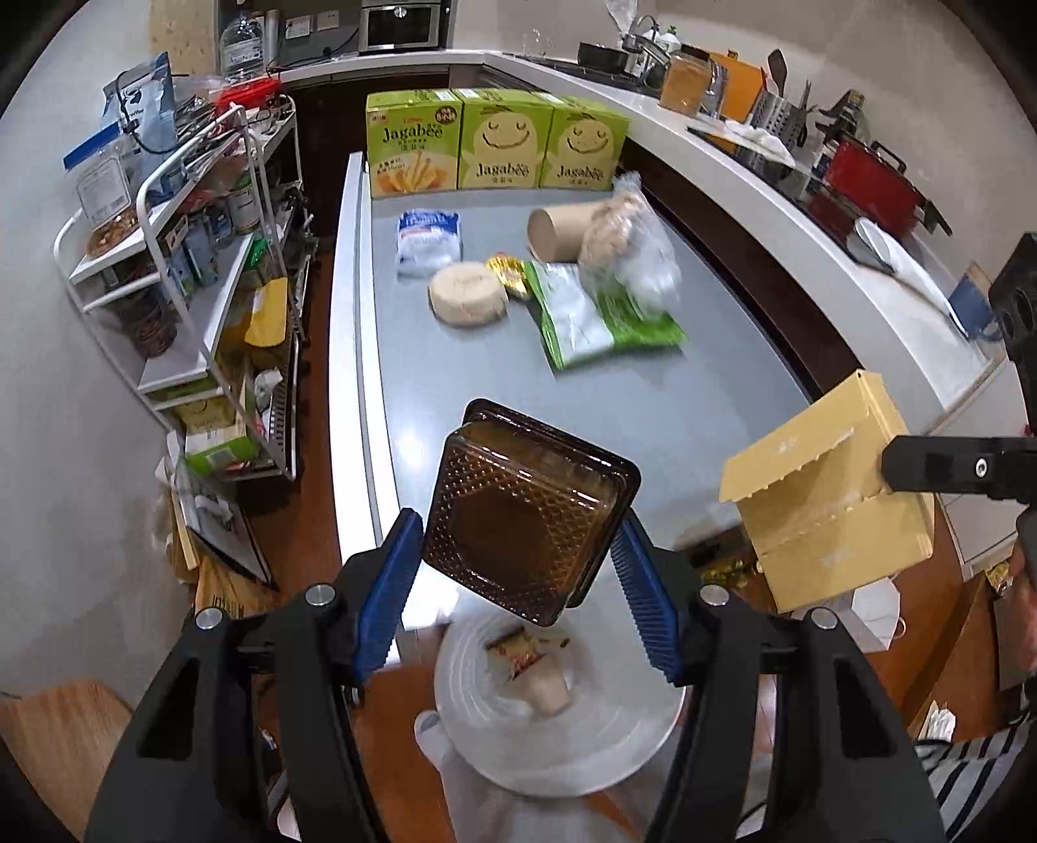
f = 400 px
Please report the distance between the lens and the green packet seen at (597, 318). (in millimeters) 281 mm
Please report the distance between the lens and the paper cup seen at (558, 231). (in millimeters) 300 mm
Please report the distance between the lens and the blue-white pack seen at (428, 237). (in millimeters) 296 mm
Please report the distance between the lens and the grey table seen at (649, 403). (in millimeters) 268 mm
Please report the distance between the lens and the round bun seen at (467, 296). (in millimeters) 268 mm
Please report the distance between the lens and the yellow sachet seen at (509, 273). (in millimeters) 302 mm
